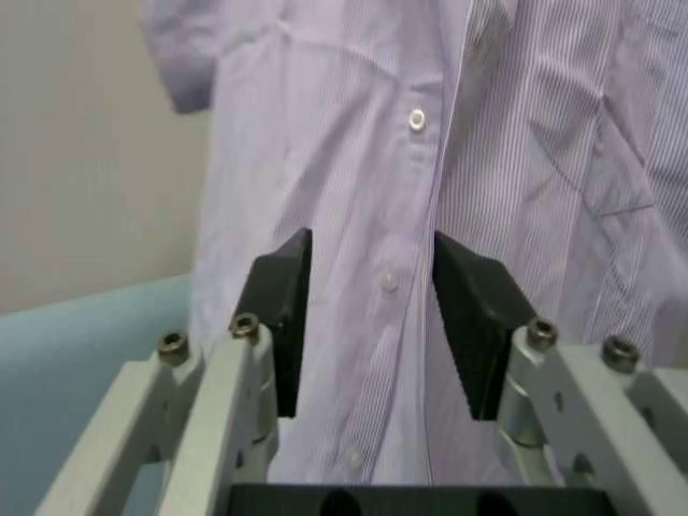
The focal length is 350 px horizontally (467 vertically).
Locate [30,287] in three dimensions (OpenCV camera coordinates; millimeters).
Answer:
(-457, 29, 507)

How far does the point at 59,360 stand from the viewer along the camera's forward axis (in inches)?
15.84

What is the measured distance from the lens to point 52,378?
0.394 meters

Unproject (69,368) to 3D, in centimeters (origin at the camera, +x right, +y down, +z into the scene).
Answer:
(-32.0, 9.5, 40.5)

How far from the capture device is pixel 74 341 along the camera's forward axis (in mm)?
418

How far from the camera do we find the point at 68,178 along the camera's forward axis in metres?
0.532

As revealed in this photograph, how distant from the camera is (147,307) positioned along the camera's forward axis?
48.7 cm

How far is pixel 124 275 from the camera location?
588mm

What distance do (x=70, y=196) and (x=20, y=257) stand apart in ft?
0.299

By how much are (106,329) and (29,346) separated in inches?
2.94

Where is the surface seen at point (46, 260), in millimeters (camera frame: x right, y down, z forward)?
(-443, 0, 518)

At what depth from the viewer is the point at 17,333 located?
396 mm

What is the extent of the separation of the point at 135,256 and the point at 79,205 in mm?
100

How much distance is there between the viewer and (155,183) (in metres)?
0.607

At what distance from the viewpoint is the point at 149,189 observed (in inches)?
23.75

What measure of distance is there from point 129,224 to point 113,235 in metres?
0.028
